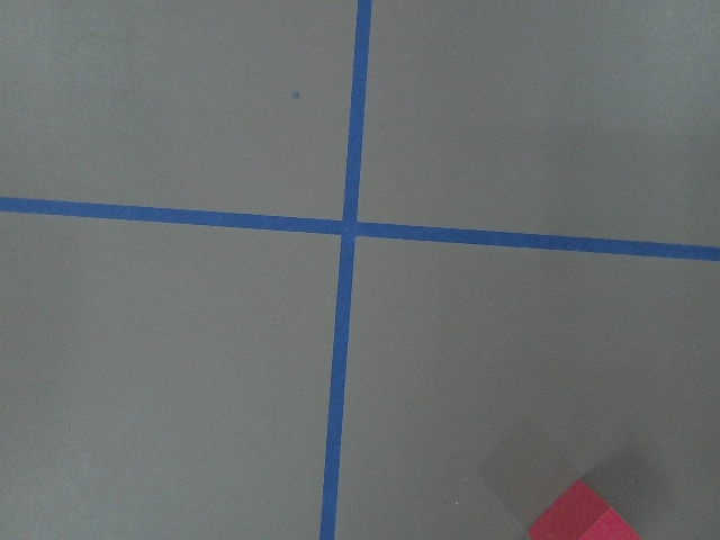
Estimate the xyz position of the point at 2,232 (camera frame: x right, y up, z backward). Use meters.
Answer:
(-0.248, 0.028, -0.361)

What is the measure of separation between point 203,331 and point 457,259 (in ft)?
0.598

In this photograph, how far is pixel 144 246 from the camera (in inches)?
14.22

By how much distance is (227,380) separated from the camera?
358 mm

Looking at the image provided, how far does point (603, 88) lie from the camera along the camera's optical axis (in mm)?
366

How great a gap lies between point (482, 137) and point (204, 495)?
12.27 inches

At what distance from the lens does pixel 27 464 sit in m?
0.356

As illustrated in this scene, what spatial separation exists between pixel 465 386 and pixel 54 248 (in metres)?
0.299

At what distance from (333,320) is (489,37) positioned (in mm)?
226

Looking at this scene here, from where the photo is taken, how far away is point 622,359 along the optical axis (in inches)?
14.14

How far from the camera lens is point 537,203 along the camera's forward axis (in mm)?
363

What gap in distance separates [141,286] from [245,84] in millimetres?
158

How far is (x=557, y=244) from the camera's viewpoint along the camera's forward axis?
361 millimetres

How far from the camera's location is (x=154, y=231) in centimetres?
36.2

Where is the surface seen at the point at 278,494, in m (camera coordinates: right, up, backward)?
(-0.056, -0.152, -0.356)

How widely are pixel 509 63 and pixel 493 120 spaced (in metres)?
0.042

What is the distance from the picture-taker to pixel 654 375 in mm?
359

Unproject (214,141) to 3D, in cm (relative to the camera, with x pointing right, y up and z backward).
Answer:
(-10.1, 9.1, -36.4)
